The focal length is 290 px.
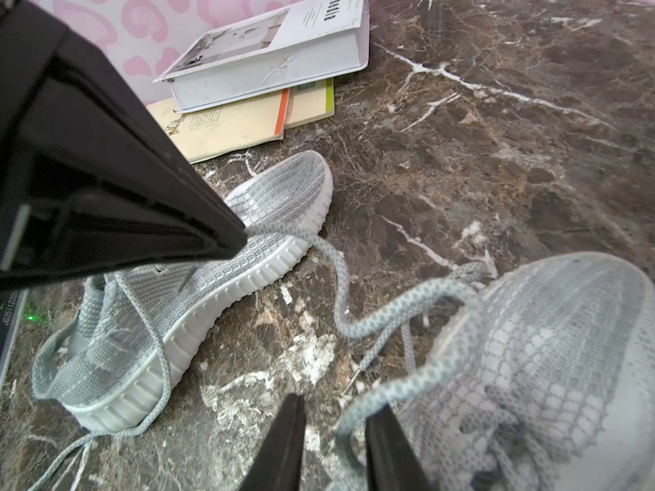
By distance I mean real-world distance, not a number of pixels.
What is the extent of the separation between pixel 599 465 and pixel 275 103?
38.5cm

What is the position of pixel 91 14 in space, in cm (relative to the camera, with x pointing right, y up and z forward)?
(-34.2, 31.1, 41.7)

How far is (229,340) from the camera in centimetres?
22.2

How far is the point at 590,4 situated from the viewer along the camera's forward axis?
0.30 m

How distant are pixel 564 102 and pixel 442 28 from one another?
0.19 m

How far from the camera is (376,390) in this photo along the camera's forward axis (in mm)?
92

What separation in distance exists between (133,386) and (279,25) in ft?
1.36

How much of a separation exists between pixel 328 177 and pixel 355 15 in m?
0.20

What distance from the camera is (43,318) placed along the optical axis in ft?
0.97

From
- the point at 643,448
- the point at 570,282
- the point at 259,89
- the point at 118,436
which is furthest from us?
the point at 259,89

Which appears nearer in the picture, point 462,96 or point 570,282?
point 570,282

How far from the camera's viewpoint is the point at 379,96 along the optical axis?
0.33 metres

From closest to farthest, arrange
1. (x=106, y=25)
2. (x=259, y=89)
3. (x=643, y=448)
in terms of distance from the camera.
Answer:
1. (x=643, y=448)
2. (x=259, y=89)
3. (x=106, y=25)

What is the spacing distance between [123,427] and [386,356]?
18.1 centimetres

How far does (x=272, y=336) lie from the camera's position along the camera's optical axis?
21.4 centimetres

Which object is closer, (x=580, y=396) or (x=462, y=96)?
(x=580, y=396)

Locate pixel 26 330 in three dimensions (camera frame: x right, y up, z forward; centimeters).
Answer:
(-30.7, -8.1, 29.5)

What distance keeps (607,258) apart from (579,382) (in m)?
0.06

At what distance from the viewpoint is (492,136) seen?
251mm

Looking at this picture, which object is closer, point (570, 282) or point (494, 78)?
point (570, 282)

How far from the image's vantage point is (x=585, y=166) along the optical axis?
0.696 ft

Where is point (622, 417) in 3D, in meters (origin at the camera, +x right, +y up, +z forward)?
(0.116, -0.063, 0.113)

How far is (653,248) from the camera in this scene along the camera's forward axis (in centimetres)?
17.2
